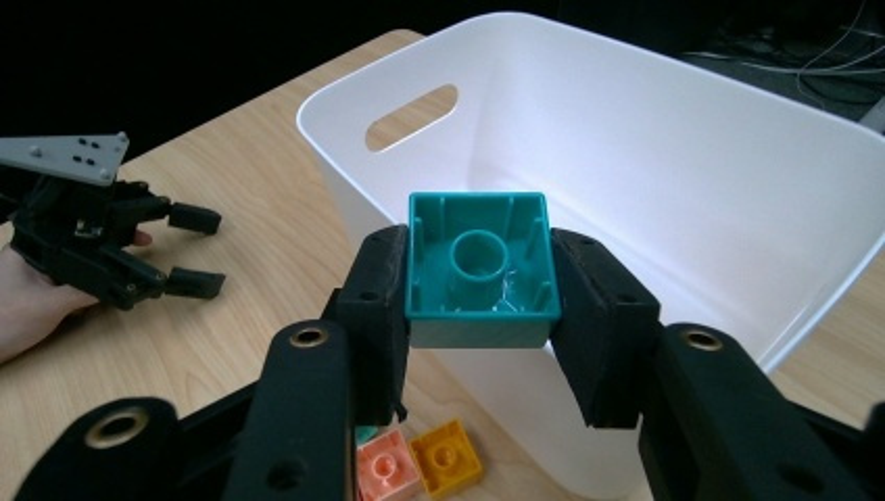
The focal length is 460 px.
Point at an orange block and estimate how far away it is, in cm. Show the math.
Position in the image: (449, 456)
Endpoints: (421, 472), (474, 446)
Apparent size = sqrt((474 - 421)**2 + (472 - 446)**2) = 59 px
Physical size ~ 3.2 cm
Depth = focal length * physical size / apparent size = 460 * 3.2 / 59 = 24.9 cm
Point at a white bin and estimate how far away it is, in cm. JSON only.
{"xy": [668, 134], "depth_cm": 27.0}
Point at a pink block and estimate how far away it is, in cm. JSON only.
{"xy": [389, 466], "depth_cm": 25.0}
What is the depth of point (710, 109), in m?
0.24
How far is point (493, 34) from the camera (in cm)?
31.9
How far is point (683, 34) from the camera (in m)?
1.63
